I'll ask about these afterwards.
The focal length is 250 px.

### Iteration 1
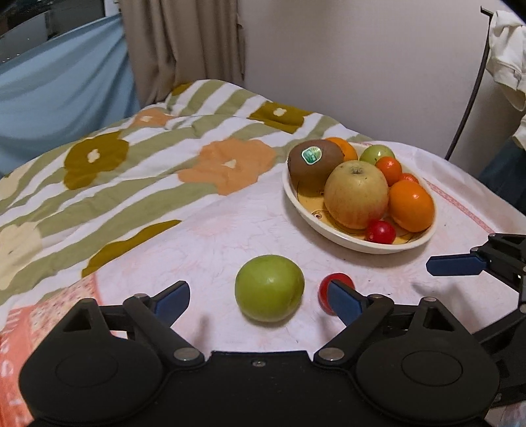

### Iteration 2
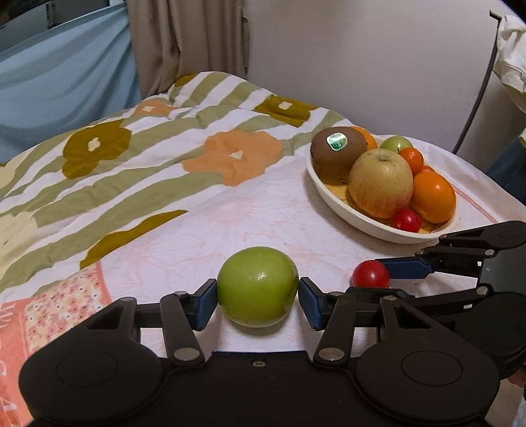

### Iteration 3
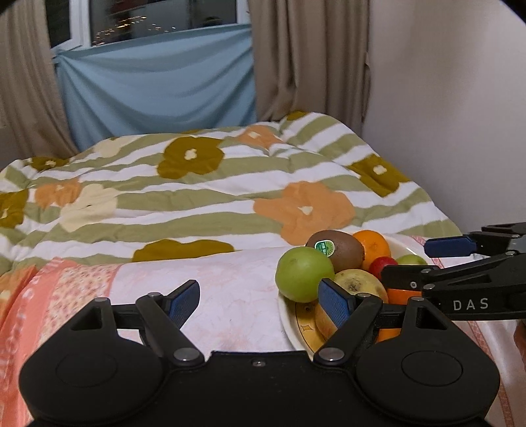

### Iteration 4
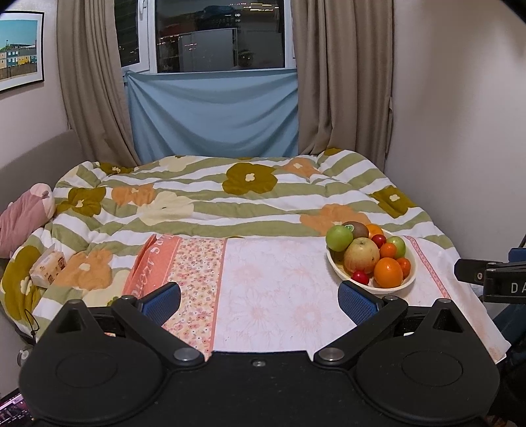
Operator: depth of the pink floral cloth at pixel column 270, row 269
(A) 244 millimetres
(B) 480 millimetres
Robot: B
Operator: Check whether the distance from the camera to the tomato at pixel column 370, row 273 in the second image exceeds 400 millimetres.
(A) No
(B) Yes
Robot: A
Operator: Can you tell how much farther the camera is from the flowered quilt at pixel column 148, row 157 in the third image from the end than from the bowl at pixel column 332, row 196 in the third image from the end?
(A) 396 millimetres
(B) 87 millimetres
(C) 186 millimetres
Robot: A
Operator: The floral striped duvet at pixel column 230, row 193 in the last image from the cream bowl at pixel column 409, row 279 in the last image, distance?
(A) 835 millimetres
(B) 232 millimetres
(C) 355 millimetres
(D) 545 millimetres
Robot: A
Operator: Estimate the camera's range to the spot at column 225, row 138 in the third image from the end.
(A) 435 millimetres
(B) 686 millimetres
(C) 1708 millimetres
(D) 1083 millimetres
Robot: B
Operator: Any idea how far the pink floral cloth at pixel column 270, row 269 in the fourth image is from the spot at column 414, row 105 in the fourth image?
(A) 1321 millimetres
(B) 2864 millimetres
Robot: A
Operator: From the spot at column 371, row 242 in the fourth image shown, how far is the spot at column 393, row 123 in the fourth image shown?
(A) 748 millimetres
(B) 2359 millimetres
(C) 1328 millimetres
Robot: C
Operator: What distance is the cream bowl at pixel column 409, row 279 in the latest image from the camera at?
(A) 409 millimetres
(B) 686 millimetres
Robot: A
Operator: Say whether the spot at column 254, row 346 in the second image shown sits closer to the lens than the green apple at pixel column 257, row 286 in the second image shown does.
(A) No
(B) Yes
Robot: A
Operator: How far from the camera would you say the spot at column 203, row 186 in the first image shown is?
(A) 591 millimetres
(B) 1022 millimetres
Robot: A
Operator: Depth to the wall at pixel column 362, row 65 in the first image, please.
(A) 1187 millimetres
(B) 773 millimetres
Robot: B
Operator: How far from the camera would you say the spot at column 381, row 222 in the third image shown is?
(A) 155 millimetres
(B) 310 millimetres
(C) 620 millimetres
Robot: C
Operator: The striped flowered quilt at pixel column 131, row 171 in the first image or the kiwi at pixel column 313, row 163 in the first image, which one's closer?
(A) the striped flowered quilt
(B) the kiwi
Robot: B
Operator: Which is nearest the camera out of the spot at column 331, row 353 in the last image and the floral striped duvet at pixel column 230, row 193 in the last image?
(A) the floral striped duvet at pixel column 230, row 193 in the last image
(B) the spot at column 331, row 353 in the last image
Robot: B
